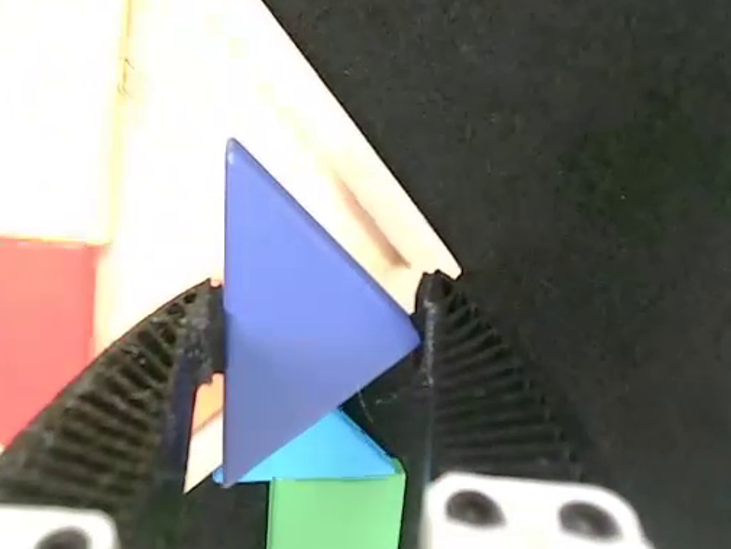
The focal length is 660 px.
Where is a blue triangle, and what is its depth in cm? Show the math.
Location: (313, 330)
Edges: (225, 312), (403, 312)
Span in the image = 403 − 225 = 178 px
Physical span ≈ 3.4 cm
Distance = focal length × physical span ÷ span in the image = 660 × 3.4 ÷ 178 = 12.6 cm
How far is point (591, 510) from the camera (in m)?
0.08
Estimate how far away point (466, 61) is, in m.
0.16
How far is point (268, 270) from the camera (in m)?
0.12
